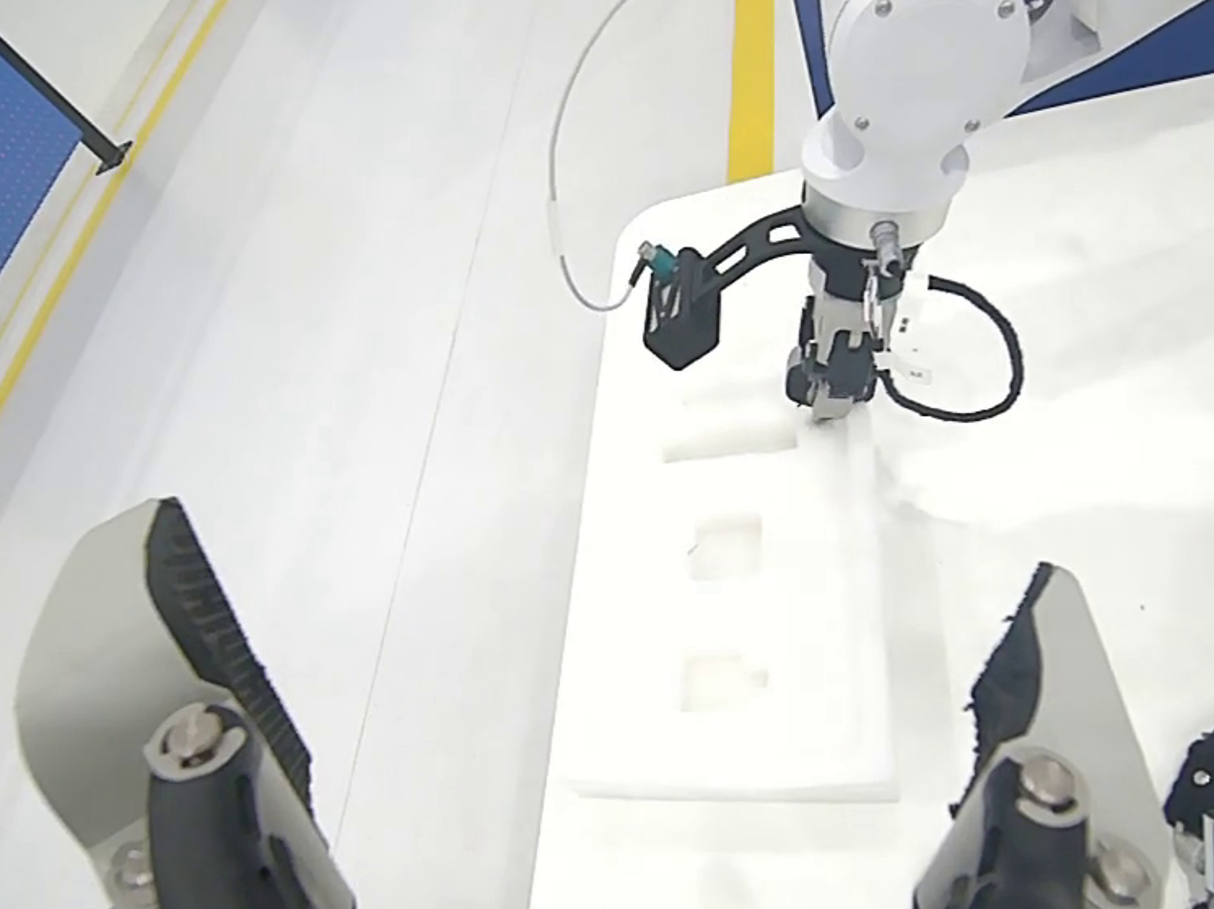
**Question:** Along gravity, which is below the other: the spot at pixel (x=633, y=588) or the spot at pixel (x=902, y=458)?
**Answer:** spot at pixel (x=902, y=458)

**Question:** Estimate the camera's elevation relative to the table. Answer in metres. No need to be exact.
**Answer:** 0.48

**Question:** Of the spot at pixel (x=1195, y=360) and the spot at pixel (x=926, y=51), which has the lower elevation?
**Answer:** spot at pixel (x=1195, y=360)

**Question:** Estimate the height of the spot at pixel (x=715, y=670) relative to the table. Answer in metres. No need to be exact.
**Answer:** 0.03

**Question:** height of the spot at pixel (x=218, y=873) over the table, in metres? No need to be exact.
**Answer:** 0.42

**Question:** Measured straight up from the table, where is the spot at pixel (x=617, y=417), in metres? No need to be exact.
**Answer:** 0.04

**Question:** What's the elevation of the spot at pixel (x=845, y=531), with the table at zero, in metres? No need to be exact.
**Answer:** 0.03

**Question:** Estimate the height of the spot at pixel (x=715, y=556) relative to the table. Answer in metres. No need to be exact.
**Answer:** 0.03

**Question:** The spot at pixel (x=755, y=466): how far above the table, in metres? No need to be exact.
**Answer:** 0.03

